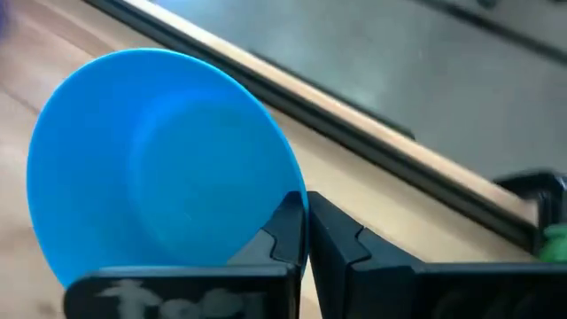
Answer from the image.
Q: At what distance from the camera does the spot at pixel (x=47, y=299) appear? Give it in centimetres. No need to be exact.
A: 27 centimetres
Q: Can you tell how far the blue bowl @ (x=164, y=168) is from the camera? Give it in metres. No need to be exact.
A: 0.15 metres
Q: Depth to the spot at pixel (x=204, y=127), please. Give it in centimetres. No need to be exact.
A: 14 centimetres
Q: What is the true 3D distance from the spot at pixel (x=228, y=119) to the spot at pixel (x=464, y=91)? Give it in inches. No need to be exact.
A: 55 inches
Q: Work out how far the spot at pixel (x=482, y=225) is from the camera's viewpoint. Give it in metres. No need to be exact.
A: 0.27 metres
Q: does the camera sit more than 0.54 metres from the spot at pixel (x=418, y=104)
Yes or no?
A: Yes
